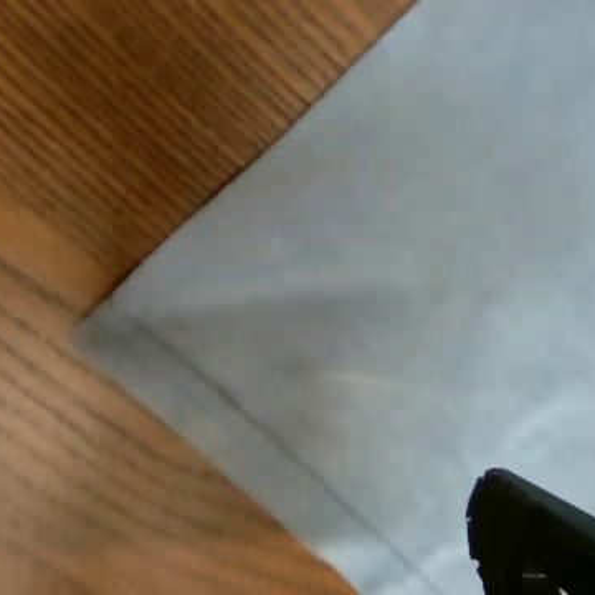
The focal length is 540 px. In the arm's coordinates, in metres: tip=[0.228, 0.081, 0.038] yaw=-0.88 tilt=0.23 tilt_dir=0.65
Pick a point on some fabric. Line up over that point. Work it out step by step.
Fabric: pixel (440, 306)
Spot straight below the gripper: (214, 385)
Offset right in the image ≈ 0.058 m
Offset up in the image ≈ 0.023 m
Image right, in the arm's axes = (cos(yaw), sin(yaw)) = (cos(-0.88), sin(-0.88)) = (0.637, -0.771)
Image up, in the arm's axes = (-sin(yaw), cos(yaw)) = (0.771, 0.637)
Move = offset right × image right + offset up × image up = 0.058 × (0.637, -0.771) + 0.023 × (0.771, 0.637) = (0.055, -0.030) m
New position = tip + move = (0.228, 0.081) + (0.055, -0.030) = (0.283, 0.051) m
Distance to move = √(0.055² + (-0.030)²) = 0.063 m
Lined up before the move (within 0.02 m)? 0.063 ≥ 0.02, so no
